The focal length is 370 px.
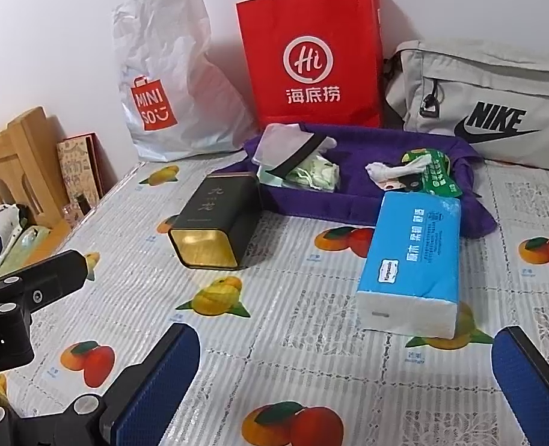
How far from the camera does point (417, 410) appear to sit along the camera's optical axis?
25.7 cm

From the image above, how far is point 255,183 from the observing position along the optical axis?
1.594 feet

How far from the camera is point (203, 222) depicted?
1.376 feet

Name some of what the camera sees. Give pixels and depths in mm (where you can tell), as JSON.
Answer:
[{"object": "blue tissue pack", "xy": [414, 264], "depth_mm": 310}, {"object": "dark tin", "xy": [216, 222], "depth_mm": 415}, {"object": "purple cloth", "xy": [375, 152]}]

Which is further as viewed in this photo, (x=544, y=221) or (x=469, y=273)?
(x=544, y=221)

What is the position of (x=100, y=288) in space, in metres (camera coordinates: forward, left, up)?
(0.460, 0.240, -0.086)

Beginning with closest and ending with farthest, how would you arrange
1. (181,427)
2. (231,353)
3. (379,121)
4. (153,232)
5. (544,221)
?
1. (181,427)
2. (231,353)
3. (544,221)
4. (153,232)
5. (379,121)

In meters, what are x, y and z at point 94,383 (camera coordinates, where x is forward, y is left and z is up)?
(0.339, 0.201, -0.167)

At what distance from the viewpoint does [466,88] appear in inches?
19.36

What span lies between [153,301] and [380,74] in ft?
1.693

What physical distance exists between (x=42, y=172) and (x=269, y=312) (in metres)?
0.947

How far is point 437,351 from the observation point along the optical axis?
0.964ft

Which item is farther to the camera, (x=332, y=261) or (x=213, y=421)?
(x=332, y=261)

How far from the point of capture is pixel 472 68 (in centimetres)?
48.3

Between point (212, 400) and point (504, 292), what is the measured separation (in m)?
0.311

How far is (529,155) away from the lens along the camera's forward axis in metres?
0.485

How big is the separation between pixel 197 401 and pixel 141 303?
157 millimetres

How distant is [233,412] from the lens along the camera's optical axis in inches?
11.53
